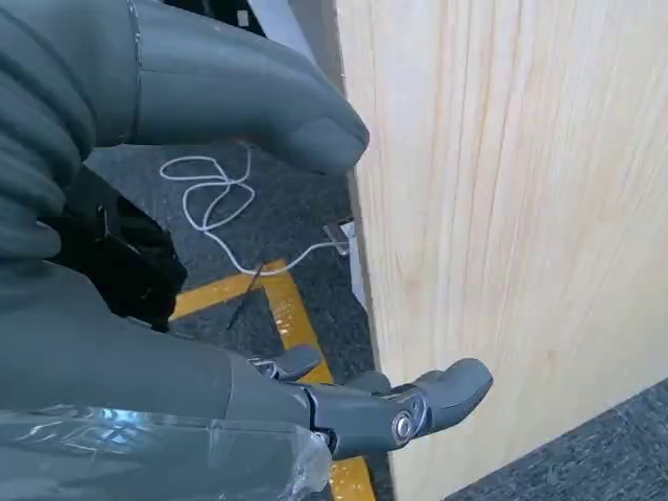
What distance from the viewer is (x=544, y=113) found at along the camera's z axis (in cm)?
23.8

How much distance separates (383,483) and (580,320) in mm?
374

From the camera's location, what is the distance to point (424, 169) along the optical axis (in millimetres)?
234

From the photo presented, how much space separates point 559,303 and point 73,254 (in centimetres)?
41.4

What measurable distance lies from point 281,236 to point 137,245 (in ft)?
1.949

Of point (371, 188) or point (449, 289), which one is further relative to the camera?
point (449, 289)

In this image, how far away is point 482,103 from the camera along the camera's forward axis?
22.0cm

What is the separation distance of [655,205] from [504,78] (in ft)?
0.718

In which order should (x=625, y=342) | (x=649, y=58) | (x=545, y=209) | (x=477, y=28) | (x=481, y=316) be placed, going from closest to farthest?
1. (x=477, y=28)
2. (x=649, y=58)
3. (x=545, y=209)
4. (x=481, y=316)
5. (x=625, y=342)

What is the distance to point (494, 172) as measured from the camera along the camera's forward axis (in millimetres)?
253

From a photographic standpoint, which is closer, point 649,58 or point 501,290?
point 649,58

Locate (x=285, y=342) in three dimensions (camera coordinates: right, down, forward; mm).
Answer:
(-85, 166, 822)

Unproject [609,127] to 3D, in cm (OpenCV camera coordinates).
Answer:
(16.9, -7.5, 26.3)

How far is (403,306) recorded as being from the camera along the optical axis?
300 millimetres

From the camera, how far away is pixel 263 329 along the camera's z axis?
847mm

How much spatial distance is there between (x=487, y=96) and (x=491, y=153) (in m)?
0.035

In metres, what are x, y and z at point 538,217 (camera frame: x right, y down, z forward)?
(0.138, -0.022, 0.294)

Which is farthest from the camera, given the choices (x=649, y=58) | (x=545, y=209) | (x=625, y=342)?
(x=625, y=342)

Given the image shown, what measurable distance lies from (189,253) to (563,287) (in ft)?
2.688

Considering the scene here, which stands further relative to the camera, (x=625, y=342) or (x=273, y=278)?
(x=273, y=278)

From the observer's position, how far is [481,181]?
25.3 cm

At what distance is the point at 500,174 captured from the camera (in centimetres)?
25.6

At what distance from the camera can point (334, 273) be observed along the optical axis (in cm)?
92.3
